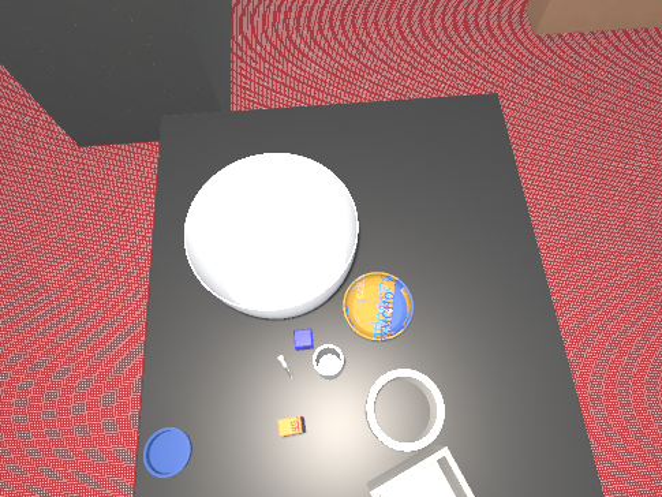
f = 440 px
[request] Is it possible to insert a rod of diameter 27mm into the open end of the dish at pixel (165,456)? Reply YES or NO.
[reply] YES
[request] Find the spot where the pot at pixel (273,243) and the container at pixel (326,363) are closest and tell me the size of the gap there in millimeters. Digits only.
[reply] 49
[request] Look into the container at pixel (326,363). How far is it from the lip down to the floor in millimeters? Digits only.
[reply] 52
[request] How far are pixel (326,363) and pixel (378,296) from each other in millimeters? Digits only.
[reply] 116
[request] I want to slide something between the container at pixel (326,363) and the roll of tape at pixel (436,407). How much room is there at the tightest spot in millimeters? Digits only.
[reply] 43
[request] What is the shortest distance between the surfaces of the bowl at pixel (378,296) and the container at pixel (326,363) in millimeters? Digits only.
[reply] 36
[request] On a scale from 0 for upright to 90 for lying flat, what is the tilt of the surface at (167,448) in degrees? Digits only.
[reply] 90
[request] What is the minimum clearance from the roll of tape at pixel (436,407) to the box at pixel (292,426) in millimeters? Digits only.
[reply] 78
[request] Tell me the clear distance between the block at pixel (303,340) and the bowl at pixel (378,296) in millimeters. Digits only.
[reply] 47
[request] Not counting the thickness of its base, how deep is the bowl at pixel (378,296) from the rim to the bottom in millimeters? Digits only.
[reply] 19
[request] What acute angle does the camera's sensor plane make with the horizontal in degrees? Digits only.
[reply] 23
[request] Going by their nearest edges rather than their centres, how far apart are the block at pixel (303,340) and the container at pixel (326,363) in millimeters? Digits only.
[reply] 14
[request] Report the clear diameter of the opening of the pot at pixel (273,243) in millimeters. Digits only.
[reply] 213
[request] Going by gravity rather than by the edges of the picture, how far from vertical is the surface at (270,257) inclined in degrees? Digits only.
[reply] 90
